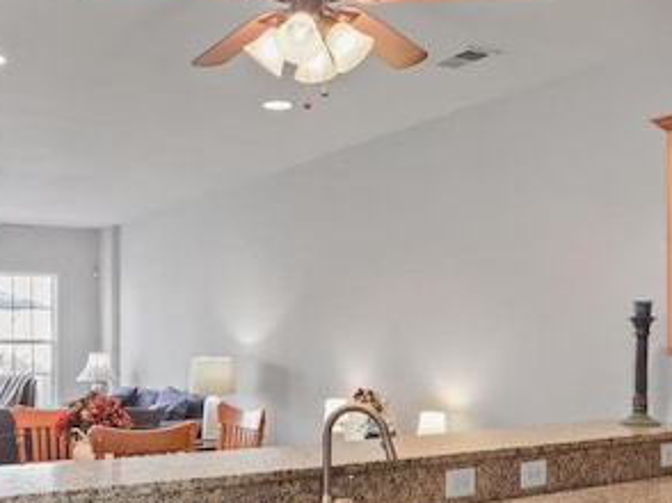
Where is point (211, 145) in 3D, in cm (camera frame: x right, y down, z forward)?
(-86, -71, 573)

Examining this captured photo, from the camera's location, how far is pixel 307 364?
6.20 meters

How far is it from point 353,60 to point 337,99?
205 centimetres

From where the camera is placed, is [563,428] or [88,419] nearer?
[563,428]

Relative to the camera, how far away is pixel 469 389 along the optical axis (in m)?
4.73

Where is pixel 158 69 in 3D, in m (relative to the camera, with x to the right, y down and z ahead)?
(-0.87, -0.87, 4.13)

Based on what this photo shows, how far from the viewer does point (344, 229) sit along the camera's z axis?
587 centimetres

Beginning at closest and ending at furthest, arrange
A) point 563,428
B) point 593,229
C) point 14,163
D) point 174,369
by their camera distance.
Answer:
point 563,428
point 593,229
point 14,163
point 174,369

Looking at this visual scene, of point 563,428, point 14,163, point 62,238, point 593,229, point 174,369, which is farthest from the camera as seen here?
point 62,238

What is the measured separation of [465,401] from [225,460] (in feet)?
8.25

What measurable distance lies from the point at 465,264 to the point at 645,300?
4.11 ft

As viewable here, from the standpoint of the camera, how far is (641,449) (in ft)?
10.8

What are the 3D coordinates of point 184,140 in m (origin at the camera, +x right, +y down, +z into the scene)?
(-1.02, -0.72, 5.58)

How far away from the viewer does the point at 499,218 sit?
4.64m

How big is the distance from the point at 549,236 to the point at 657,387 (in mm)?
960

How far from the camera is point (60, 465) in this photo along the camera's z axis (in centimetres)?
245

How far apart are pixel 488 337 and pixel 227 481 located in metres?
2.69

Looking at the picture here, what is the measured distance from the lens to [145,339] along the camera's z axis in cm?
891

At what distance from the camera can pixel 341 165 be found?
234 inches

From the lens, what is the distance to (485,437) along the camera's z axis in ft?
10.2

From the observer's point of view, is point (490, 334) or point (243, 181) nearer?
point (490, 334)

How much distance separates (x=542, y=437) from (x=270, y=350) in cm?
379
